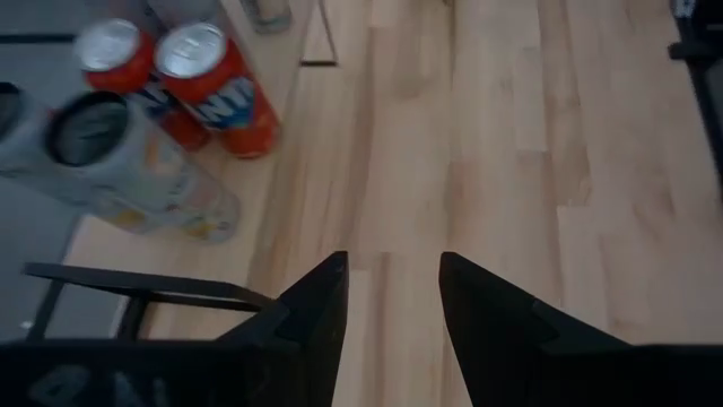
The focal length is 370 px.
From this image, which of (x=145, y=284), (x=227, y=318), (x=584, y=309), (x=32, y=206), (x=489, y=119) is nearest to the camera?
(x=145, y=284)

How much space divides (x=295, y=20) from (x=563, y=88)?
1.288 ft

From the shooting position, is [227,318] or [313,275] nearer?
[313,275]

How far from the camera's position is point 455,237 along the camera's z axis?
18.56 inches

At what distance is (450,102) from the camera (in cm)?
55.0

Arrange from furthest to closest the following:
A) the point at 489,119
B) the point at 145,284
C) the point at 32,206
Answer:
the point at 32,206, the point at 489,119, the point at 145,284

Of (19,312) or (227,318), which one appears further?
(19,312)

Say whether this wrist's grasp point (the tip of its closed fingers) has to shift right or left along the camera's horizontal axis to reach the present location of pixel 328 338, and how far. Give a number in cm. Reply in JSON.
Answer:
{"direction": "left", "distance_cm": 1.7}

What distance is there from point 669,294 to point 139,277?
55.4cm

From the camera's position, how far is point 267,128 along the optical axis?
0.351 meters

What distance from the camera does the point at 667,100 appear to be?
0.509 metres

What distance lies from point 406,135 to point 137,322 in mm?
443

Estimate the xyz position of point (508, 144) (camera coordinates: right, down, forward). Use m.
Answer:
(0.204, -0.088, 0.512)

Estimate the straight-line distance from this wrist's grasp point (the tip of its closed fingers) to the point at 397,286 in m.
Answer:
0.358

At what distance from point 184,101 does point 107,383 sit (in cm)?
30.0

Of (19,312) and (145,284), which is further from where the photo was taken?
(19,312)

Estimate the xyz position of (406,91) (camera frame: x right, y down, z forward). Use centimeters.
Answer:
(6.5, -18.0, 56.8)

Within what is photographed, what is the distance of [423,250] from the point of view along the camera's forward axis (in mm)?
470

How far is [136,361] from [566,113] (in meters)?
0.595

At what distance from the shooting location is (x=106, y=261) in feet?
1.157

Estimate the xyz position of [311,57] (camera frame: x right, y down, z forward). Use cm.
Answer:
(-8.9, -25.3, 61.7)

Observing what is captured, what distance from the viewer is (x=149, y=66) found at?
29.9 cm

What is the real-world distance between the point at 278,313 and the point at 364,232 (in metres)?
0.423

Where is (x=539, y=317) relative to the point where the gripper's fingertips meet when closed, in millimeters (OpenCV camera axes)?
(22, 1, -43)

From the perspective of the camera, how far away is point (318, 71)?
0.604m

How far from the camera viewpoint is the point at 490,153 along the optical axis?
1.674 ft

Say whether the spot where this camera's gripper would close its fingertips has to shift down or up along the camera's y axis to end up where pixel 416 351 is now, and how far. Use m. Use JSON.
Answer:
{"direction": "down", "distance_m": 0.149}
